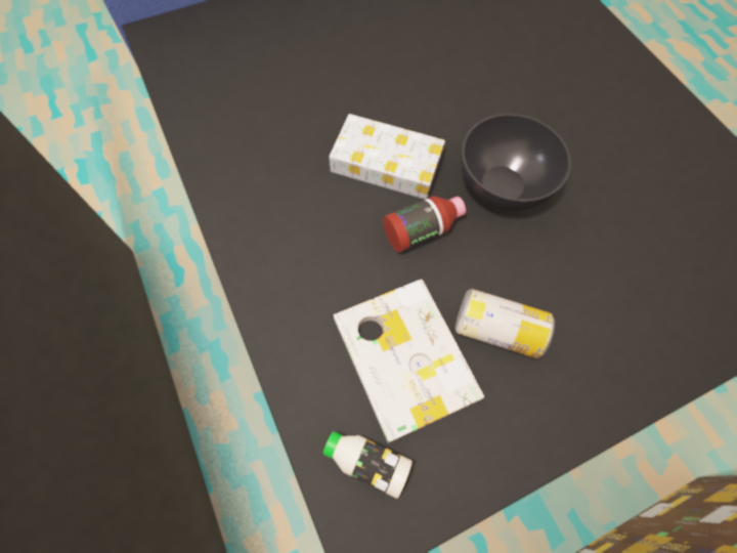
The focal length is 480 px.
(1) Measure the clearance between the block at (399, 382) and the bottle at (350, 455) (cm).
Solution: 1.0
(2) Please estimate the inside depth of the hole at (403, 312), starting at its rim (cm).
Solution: 0.5
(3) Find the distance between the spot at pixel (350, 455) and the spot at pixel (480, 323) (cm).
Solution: 24.3
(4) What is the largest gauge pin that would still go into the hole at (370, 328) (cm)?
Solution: 3.9
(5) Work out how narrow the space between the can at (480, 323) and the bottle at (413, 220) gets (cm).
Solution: 10.5
